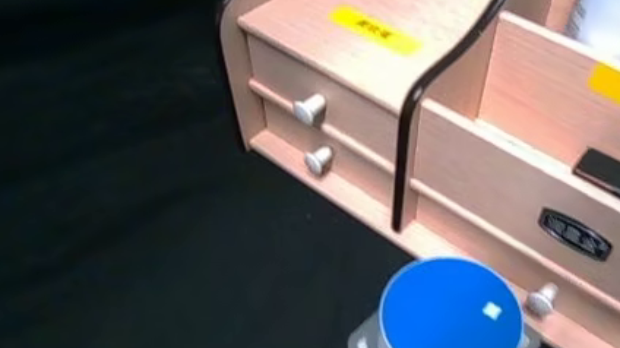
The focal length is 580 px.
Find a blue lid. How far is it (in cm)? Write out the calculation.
Pixel: (451, 319)
Opposite edges: (380, 320), (522, 320)
Size in the image = 522 - 380 = 142 px
True size: about 5.2 cm
Depth = focal length * true size / size in the image = 580 * 5.2 / 142 = 21.2 cm
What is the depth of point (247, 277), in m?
0.281
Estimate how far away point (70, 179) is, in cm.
31.6
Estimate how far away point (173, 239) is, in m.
0.293
